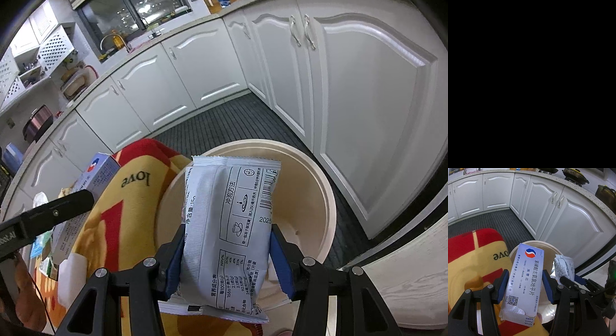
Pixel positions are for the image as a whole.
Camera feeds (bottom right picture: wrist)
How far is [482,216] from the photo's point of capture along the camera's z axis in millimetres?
1012

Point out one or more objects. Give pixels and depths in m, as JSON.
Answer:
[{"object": "cream round trash bin", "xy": [546, 248], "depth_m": 0.377}, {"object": "packet", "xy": [564, 266], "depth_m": 0.186}, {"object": "dark floor mat", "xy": [495, 222], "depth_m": 0.996}, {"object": "white medicine box", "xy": [525, 281], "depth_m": 0.100}]

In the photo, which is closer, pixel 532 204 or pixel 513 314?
pixel 513 314

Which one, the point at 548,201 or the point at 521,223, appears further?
the point at 521,223

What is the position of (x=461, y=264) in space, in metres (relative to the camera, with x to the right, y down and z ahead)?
(-0.182, 0.033, 0.145)

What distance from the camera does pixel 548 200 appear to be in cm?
55.5

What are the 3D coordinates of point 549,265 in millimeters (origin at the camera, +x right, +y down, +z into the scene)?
(97, 74, 437)

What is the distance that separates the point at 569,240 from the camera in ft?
1.79

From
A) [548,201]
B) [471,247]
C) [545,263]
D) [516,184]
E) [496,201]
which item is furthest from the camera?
[496,201]

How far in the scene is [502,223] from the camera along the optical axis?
1.02 m

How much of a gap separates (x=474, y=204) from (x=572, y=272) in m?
1.38

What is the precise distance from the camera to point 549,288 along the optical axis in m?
0.08

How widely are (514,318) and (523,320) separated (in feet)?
0.04

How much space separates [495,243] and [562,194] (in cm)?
54.7

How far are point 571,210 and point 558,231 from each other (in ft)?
0.70

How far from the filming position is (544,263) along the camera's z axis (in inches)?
17.73

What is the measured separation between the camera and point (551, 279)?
0.305ft

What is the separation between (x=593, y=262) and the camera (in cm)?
41.1
